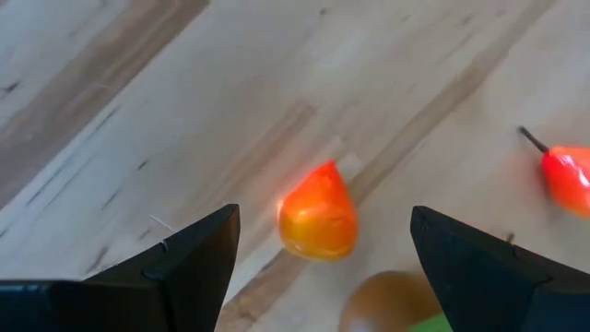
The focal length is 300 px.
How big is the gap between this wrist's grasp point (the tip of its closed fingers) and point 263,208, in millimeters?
27

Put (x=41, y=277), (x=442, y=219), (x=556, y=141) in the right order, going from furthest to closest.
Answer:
(x=556, y=141) → (x=41, y=277) → (x=442, y=219)

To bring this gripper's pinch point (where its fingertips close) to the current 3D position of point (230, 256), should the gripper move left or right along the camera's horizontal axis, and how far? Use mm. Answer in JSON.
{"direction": "left", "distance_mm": 31}

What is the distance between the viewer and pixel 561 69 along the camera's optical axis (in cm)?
13.4

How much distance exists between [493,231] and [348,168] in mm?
81

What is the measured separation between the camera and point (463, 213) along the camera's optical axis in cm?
13.8

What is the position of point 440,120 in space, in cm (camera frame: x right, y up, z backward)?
(6.2, 2.1, -12.9)

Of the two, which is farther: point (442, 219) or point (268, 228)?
point (268, 228)

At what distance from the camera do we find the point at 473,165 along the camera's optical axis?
13.5cm

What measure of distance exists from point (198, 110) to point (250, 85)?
0.071ft

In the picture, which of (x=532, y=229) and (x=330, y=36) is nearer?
(x=330, y=36)

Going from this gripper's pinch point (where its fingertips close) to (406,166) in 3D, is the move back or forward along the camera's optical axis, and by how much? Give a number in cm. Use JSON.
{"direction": "forward", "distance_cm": 2.0}

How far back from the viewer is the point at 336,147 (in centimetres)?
12.4

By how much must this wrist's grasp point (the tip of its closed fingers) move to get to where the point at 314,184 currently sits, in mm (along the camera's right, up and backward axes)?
(-3, 13, 0)

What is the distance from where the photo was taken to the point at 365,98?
12.2 centimetres

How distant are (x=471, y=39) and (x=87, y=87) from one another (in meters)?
0.15

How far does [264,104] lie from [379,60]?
0.05 meters

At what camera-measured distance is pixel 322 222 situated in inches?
4.00

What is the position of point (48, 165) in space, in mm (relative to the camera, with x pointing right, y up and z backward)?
(-90, 1, -107)

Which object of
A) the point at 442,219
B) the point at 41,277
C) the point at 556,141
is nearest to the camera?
the point at 442,219

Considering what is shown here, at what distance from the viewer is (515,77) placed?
13.2cm

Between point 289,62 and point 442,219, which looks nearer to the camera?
point 442,219

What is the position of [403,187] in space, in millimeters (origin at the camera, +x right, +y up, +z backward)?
(47, -9, -131)

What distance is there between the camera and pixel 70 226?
4.41 inches

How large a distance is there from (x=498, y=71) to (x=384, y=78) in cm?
5.3

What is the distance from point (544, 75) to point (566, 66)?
12 millimetres

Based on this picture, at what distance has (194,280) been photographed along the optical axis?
0.231ft
